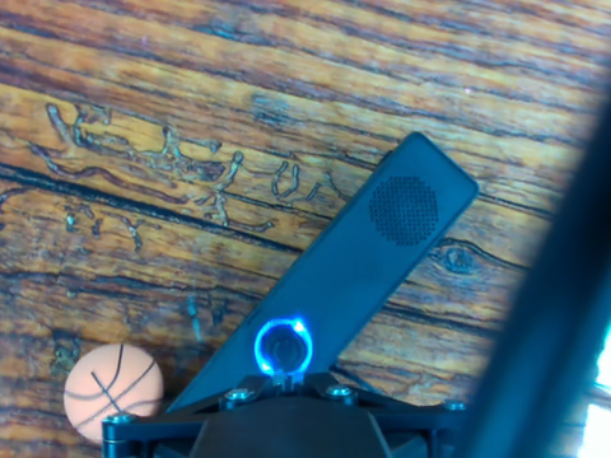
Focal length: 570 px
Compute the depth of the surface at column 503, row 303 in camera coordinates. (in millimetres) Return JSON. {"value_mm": 432}
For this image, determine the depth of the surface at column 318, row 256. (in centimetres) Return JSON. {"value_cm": 35.9}
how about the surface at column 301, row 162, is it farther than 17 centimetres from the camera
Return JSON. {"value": true}
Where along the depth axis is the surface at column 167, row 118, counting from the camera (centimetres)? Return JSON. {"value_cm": 39.7}
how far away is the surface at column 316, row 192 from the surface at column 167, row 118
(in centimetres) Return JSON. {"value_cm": 11.6}
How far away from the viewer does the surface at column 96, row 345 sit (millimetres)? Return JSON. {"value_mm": 395}
